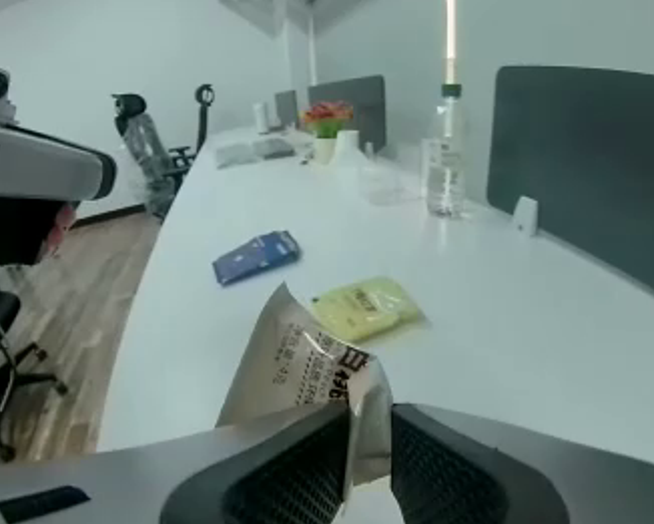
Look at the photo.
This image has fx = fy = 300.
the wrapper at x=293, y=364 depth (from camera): 12.7 cm.
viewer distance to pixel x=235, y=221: 56.2 cm.
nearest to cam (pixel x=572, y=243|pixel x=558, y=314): Pixel x=558, y=314.
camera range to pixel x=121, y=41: 229.2 cm.
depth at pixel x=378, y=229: 47.6 cm.
